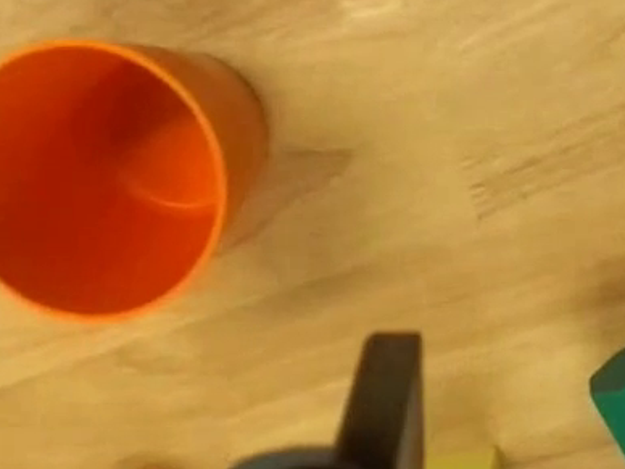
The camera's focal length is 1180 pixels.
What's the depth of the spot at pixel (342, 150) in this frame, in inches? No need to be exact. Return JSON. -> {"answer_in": 16}
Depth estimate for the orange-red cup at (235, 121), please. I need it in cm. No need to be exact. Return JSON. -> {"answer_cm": 35}
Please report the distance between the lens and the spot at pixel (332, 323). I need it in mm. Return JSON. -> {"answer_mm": 412}
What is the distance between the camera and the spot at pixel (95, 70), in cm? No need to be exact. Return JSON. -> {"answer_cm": 37}
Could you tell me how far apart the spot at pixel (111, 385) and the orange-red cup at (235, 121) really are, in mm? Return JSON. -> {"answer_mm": 130}
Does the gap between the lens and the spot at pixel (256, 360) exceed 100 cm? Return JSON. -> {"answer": false}
